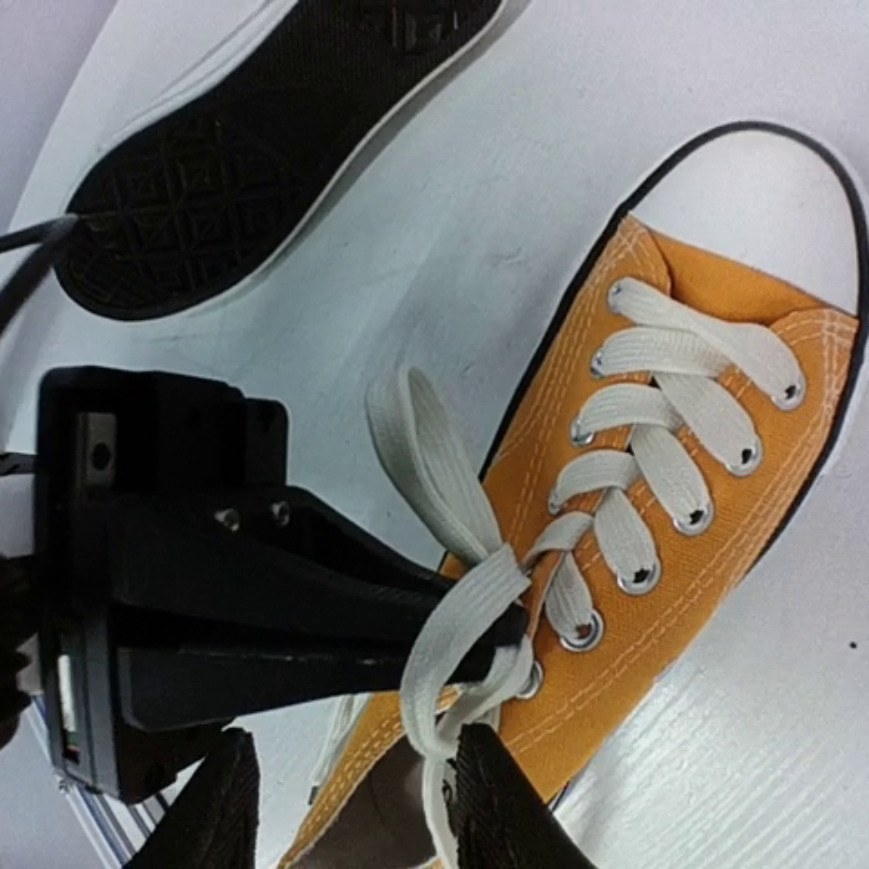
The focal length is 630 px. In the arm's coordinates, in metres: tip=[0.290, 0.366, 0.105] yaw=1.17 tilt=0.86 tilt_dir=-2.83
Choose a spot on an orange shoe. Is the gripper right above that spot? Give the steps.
Orange shoe: pixel (697, 471)
Going straight down, the gripper lands at: (433, 719)
Gap right in the picture ≈ 0.045 m
Gap up in the picture ≈ 0.046 m
Picture right, in the arm's axes = (cos(yaw), sin(yaw)) = (cos(1.17), sin(1.17)) = (0.390, 0.921)
Picture up, in the arm's axes = (-sin(yaw), cos(yaw)) = (-0.921, 0.390)
Move = gap right * picture right + gap up * picture up = 0.045 * (0.390, 0.921) + 0.046 * (-0.921, 0.390) = (-0.025, 0.059) m
New position = tip + move = (0.290, 0.366) + (-0.025, 0.059) = (0.265, 0.425) m
Distance to move = sqrt((-0.025)^2 + 0.059^2) = 0.064 m
Lined up (within 0.02 m)? 0.064 >= 0.02, so no
